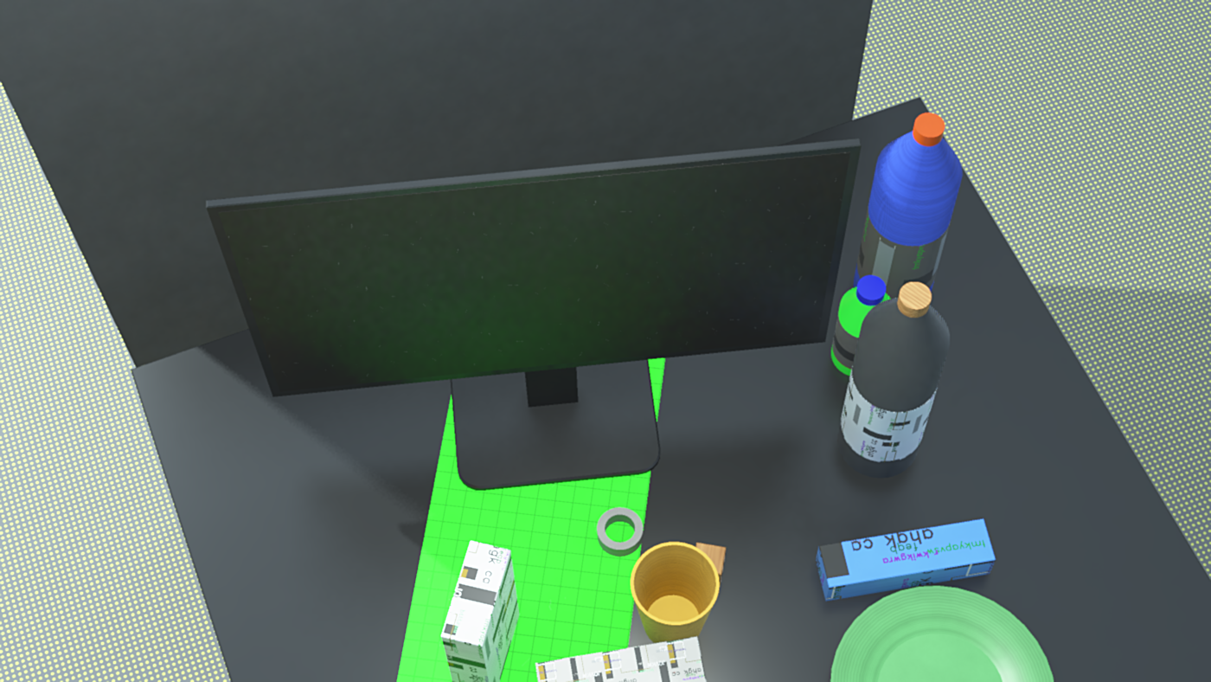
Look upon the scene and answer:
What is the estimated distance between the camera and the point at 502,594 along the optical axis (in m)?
1.839

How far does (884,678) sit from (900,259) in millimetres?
443

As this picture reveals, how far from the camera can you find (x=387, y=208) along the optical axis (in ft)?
5.573

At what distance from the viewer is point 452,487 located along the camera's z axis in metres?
2.048

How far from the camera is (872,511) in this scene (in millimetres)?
2032

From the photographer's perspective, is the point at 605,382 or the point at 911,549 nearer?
the point at 911,549

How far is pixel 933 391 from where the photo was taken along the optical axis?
6.283 feet

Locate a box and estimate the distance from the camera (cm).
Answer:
(481, 615), 179.5 cm

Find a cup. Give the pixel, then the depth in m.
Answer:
(674,590), 1.976 m

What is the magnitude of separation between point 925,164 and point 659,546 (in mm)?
467

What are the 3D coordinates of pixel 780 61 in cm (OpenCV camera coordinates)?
(22.0, -35.1, 239.9)

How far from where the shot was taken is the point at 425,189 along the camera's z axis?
1.681 m

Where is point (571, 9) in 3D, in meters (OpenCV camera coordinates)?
(-0.038, -0.373, 2.146)

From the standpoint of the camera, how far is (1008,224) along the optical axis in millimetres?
3012

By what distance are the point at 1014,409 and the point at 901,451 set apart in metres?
0.169

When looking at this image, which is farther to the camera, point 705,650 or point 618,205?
point 705,650

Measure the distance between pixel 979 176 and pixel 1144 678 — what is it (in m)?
1.273

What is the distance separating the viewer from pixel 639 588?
75.58 inches

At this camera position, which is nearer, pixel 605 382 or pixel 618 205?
pixel 618 205
